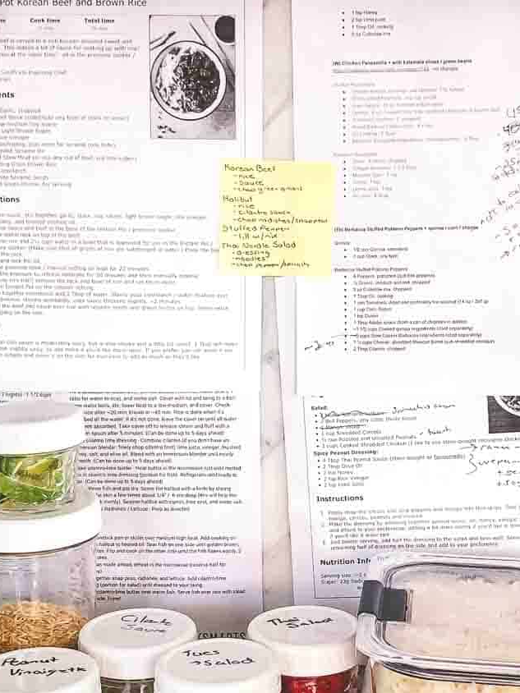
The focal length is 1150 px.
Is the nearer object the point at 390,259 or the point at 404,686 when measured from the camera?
the point at 404,686

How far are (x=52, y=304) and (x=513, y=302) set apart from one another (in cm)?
42

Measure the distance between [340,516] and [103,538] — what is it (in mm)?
230

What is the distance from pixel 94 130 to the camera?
1.05 m

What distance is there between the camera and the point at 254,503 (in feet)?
3.55

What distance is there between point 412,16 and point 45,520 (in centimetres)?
53

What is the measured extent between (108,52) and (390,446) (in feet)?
1.42

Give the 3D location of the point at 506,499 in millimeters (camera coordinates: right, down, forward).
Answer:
(231, 144, 1061)

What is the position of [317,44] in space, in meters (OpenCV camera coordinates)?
(0.05, -0.26, 1.03)

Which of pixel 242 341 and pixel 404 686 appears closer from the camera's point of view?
pixel 404 686

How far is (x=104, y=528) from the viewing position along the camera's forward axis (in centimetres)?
110

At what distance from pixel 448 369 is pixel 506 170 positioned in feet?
0.60

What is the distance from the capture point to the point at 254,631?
0.94 m

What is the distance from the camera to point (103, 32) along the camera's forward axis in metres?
1.04

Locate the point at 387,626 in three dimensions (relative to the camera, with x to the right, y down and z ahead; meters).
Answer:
(0.10, 0.22, 0.87)

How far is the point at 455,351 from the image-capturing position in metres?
1.05

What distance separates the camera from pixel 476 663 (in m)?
0.80

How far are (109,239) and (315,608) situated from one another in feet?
1.25

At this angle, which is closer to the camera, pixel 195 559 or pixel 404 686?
pixel 404 686

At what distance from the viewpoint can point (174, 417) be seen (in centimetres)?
108

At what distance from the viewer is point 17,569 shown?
0.98m
